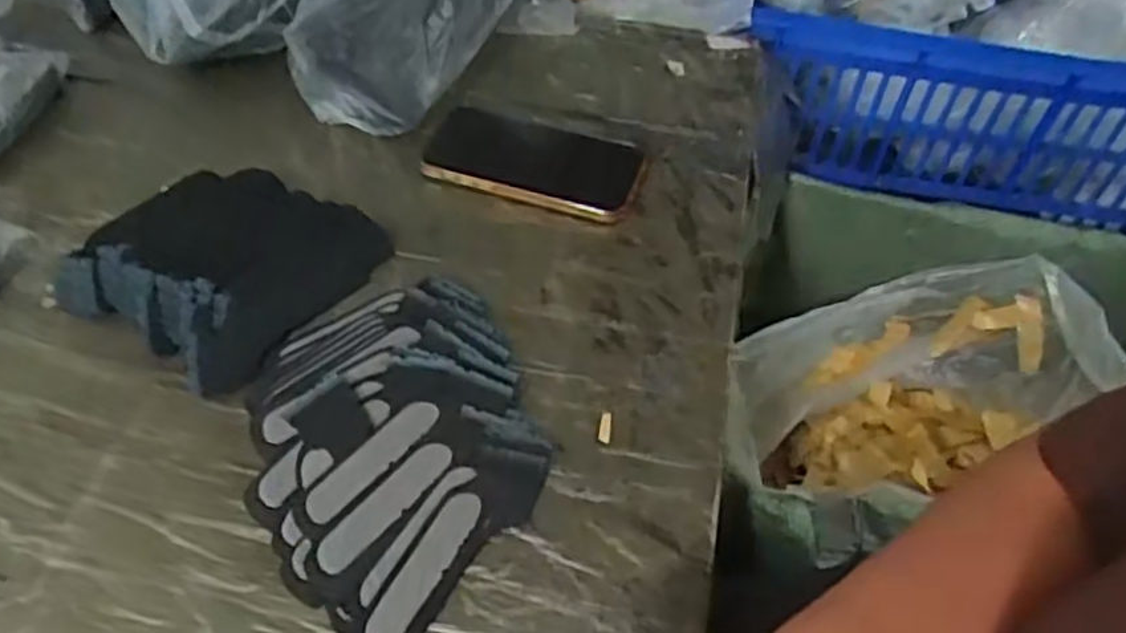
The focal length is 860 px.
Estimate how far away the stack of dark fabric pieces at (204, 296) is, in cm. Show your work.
Opposite edges: (56, 296), (392, 244)
Actual size parallel to the image plane ≈ 20.9 cm
Size in the image = √((392 − 56)² + (296 − 244)²) = 340 px
Distance = focal length × actual size / size in the image = 860 × 20.9 / 340 = 52.9 cm
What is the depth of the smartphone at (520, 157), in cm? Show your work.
Opposite edges: (430, 137), (636, 188)
Actual size parallel to the image plane ≈ 14.7 cm
Size in the image = √((636 − 430)² + (188 − 137)²) = 212 px
Distance = focal length × actual size / size in the image = 860 × 14.7 / 212 = 59.6 cm
